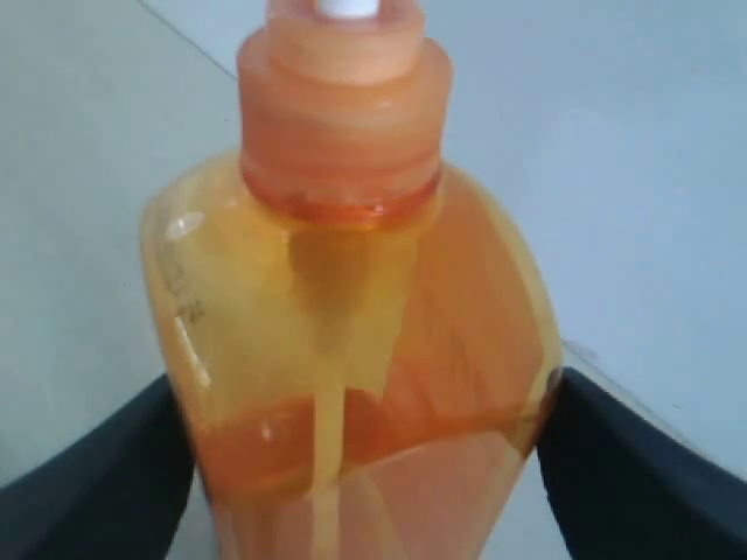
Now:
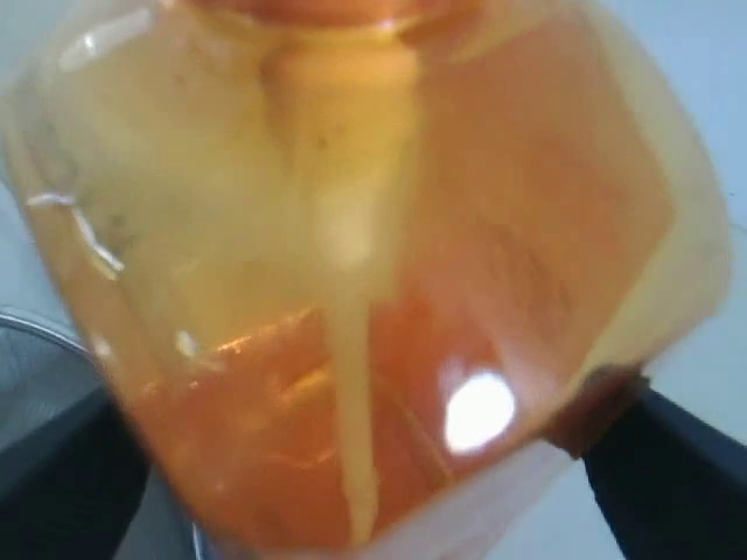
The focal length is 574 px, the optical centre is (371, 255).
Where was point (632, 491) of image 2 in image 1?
on the gripper
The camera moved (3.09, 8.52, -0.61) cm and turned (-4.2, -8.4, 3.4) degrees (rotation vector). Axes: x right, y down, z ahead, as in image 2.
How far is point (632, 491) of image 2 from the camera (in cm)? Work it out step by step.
Same point in image 1: it moves with the camera, so can't triangulate
Depth by eye ~ 7.6 cm
